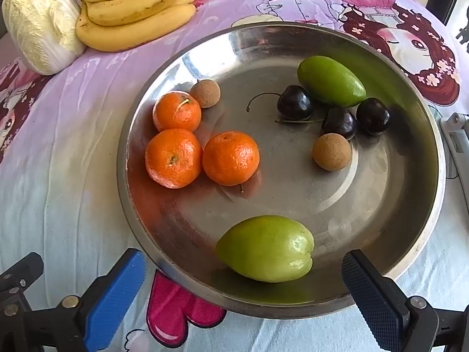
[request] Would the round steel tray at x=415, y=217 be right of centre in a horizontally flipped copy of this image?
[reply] no
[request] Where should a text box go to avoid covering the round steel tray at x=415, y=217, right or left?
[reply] left
